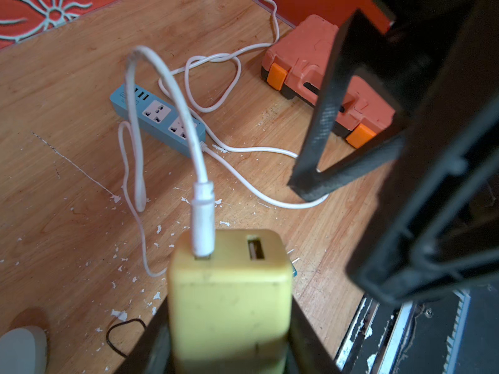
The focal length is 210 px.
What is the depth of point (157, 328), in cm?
7.2
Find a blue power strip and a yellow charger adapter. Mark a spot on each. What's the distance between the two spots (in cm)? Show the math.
Blue power strip: pixel (161, 123), depth ~ 32.9 cm
Yellow charger adapter: pixel (230, 290), depth ~ 6.4 cm
Difference in the image plane ~ 15.6 cm
Depth difference = 32.9 - 6.4 = 26.5 cm
Total distance = sqrt(difference in the image plane**2 + depth difference**2) = sqrt(15.6**2 + 26.5**2) = 30.8 cm
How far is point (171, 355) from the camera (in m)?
0.077
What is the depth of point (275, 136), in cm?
38.6
